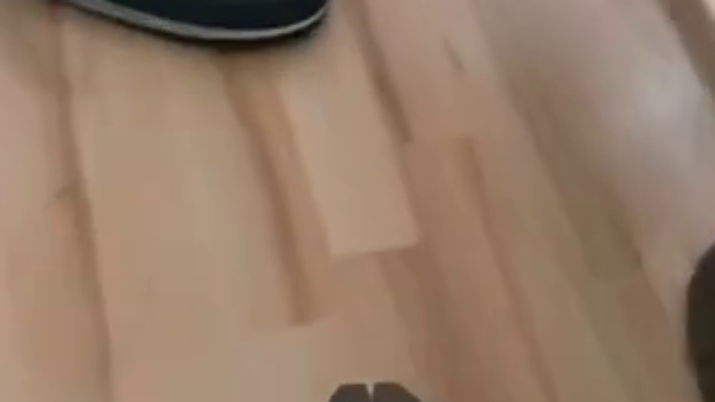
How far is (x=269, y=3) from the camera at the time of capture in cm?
34.8

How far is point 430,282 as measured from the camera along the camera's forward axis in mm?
302

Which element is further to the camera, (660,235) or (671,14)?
(660,235)

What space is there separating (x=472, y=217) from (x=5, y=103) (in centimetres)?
20.9

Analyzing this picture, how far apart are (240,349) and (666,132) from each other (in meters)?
0.239

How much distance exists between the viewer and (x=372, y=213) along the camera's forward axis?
0.315 metres

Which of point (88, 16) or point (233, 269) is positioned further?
point (88, 16)

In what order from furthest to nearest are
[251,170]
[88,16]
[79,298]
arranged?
[88,16]
[251,170]
[79,298]

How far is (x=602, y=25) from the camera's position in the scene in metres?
0.407

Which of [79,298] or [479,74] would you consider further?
[479,74]

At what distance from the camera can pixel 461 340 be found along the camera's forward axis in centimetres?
29.0

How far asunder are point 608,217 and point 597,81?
0.268 ft

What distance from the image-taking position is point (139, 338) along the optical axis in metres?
0.265

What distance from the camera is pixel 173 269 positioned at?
28.3cm

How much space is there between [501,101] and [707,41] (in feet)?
0.574

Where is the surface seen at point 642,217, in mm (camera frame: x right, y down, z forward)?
(129, 9, 341)

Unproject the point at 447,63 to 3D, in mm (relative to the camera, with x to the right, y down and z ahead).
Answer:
(43, -66, 370)

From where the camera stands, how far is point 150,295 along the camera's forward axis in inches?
10.84

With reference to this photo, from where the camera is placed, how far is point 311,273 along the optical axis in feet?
0.964

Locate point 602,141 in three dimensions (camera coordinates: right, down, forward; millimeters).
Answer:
(116, -27, 362)

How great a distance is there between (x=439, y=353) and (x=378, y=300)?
3.2 cm

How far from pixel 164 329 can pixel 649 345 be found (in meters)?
0.198

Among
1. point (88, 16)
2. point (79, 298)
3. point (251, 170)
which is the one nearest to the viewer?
point (79, 298)
